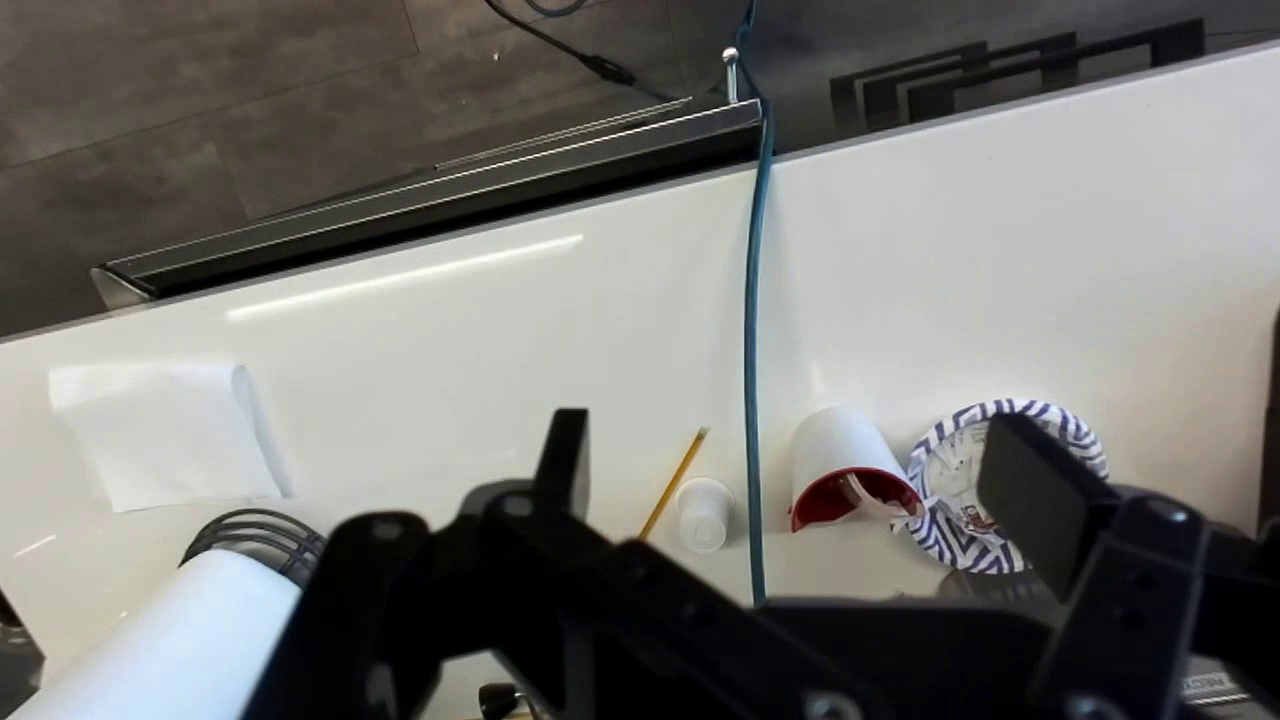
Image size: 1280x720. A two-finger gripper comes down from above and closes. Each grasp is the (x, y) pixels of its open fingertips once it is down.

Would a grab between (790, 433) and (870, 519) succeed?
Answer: Yes

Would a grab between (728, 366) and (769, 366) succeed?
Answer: Yes

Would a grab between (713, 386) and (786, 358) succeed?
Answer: Yes

